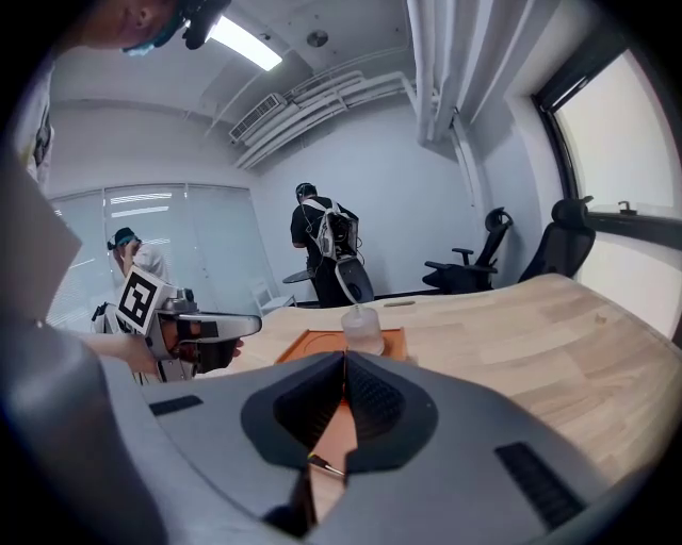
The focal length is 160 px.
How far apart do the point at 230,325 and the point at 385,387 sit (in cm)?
18.1

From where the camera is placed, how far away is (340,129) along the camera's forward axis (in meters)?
1.839

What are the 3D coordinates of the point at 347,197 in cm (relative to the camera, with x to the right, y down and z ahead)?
(5.9, -101.7, 205.7)

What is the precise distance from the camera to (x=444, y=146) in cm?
146.4

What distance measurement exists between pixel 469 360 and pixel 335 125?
2839 mm

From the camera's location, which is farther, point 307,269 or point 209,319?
point 307,269

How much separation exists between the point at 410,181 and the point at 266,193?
225.6 centimetres

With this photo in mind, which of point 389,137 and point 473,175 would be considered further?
point 389,137

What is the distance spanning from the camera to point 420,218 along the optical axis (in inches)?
71.57

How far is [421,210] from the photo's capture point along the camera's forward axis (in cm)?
178.7

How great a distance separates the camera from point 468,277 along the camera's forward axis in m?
1.108

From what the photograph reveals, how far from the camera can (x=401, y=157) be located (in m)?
1.695

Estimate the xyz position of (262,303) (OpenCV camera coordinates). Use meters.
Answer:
(-1.173, 0.457, 2.169)

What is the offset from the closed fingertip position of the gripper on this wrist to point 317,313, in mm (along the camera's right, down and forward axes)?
(-114, 134, 608)

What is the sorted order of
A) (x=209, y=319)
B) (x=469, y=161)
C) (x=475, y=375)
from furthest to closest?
1. (x=469, y=161)
2. (x=475, y=375)
3. (x=209, y=319)

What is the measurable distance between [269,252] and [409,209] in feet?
7.556

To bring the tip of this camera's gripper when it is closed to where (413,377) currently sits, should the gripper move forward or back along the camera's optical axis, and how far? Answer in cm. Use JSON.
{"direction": "back", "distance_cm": 2.9}

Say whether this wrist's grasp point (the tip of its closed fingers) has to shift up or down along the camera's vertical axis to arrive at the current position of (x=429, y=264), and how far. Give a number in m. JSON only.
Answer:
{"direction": "up", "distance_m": 0.124}

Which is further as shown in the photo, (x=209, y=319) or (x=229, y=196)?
(x=229, y=196)

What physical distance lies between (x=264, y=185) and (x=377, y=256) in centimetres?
225.0

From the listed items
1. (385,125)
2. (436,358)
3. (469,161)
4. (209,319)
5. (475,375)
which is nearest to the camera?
(209,319)

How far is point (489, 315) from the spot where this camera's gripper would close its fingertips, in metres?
0.483

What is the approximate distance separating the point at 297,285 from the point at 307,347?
2427 mm

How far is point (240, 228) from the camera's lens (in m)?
2.220

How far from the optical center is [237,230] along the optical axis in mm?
2165

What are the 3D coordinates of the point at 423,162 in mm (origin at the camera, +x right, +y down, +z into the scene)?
(977, -1348, 1620)

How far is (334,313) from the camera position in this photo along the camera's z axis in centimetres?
67.3
